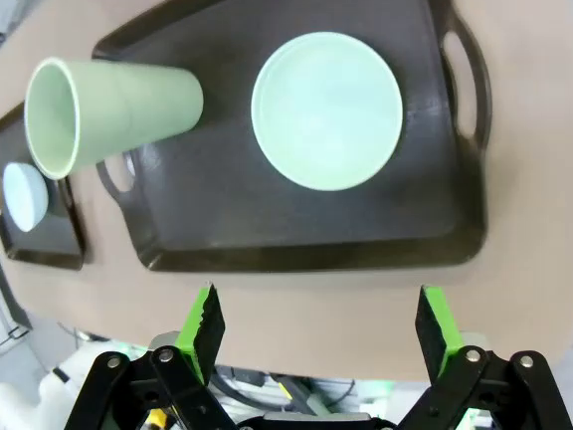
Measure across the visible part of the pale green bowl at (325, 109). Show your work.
Real size ~ 11.6 cm
Opposite edges: (327, 32), (327, 190)
Size in the image = 190 - 32 = 158 px
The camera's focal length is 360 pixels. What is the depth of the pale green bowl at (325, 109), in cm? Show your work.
Distance from the camera = focal length * real size / size in the image = 360 * 11.6 / 158 = 26.4 cm
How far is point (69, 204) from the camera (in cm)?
46.4
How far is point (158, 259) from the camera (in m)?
0.42
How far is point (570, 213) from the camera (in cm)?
26.6
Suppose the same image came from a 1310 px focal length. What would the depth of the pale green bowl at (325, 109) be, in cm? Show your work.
Distance from the camera = focal length * real size / size in the image = 1310 * 11.6 / 158 = 96.2 cm
